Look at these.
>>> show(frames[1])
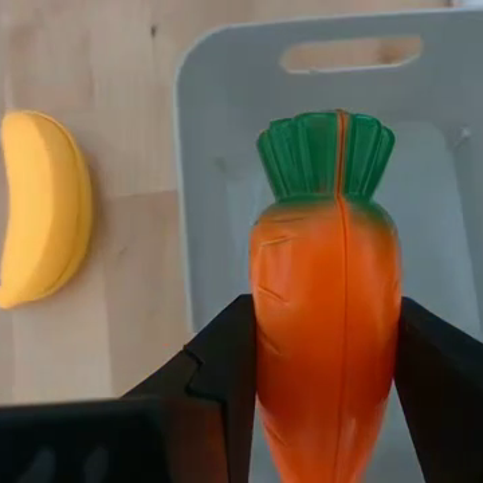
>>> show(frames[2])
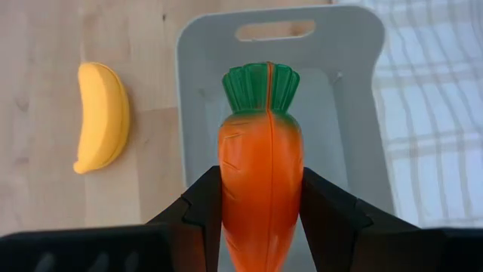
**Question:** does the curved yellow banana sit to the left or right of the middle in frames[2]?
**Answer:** left

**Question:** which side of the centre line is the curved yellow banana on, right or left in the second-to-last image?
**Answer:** left

